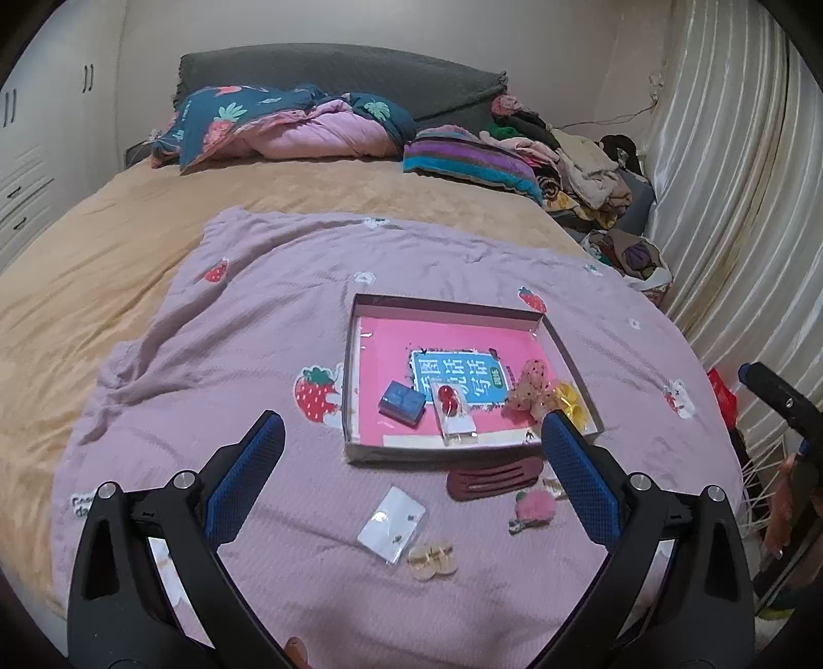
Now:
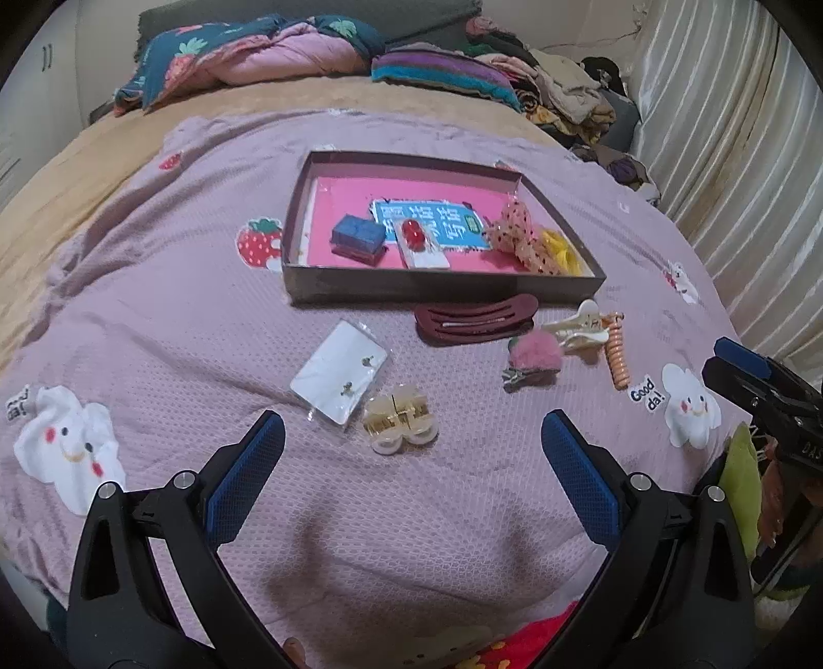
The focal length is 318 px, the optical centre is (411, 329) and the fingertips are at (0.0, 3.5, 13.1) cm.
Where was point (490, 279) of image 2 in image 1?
[507, 449]
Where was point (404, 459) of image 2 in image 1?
[434, 583]
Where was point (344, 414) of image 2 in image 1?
[395, 555]
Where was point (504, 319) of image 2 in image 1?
[515, 478]
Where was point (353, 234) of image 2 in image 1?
[399, 404]
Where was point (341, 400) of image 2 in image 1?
[393, 546]
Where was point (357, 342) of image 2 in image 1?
[404, 503]
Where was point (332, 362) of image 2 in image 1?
[387, 520]
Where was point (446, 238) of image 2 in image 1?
[473, 394]
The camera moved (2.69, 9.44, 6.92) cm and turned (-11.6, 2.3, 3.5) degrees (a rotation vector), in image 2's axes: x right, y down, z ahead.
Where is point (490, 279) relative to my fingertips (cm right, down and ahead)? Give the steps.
In image 1: (507, 449)
Lens distortion: too large to triangulate
Estimated depth ~ 25.0 cm
Right of the camera ~ 6.4 cm
Down from the camera ~ -4.0 cm
Offset = (right, down, depth) - fingertips = (6.4, -4.0, 25.0) - (0.0, 3.5, 13.1) = (6.4, -7.5, 11.9) cm
Between the fingers? no
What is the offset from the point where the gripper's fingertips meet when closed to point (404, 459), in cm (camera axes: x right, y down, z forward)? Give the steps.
In image 1: (434, 583)
Lens distortion: too large to triangulate
Estimated depth ~ 18.1 cm
Right of the camera ~ -0.4 cm
Down from the camera ~ 7.9 cm
Offset = (right, down, depth) - fingertips = (-0.4, 7.9, 18.1) - (0.0, 3.5, 13.1) = (-0.4, 4.4, 5.0) cm
Between the fingers? no
